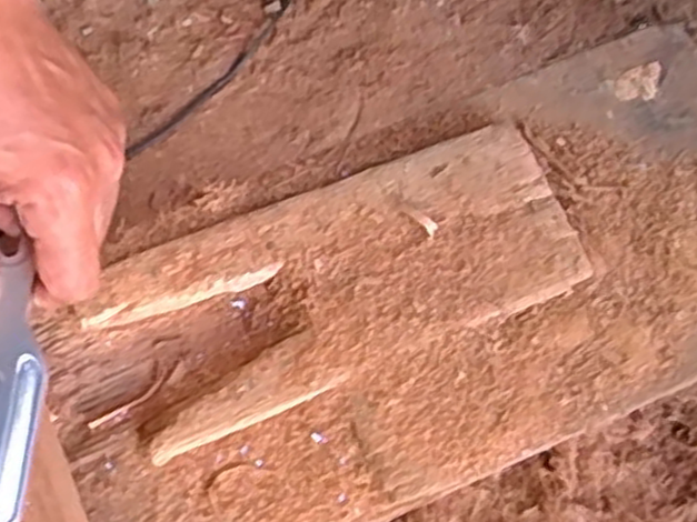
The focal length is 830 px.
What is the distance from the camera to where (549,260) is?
0.444m

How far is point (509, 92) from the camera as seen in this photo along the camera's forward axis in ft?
1.635

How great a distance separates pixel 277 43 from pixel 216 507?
992mm

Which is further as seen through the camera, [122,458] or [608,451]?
[608,451]

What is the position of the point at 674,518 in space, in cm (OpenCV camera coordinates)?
(38.6, 30.5, 97.5)

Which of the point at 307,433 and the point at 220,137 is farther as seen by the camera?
the point at 220,137

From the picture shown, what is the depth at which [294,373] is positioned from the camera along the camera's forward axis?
42.2 cm

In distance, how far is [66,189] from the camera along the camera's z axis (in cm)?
32.4

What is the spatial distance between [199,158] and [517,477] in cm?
65.3

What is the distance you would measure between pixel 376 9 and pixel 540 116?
0.902 meters

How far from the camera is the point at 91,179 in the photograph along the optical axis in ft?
1.088

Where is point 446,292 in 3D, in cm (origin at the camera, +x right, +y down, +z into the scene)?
(5.2, 1.7, 43.6)

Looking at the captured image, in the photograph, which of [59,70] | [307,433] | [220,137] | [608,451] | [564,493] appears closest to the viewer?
[59,70]

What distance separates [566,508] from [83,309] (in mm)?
614

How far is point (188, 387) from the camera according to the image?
17.17 inches

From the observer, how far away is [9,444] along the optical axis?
0.333 metres

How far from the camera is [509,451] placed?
1.384ft

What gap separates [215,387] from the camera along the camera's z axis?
1.398ft

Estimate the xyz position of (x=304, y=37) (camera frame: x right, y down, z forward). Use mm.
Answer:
(-69, -348, 1290)

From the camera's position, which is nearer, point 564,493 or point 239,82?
point 564,493

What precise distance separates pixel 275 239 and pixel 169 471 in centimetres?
13.2

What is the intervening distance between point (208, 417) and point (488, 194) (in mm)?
191

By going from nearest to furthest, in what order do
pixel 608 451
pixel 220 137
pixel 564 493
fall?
pixel 564 493
pixel 608 451
pixel 220 137
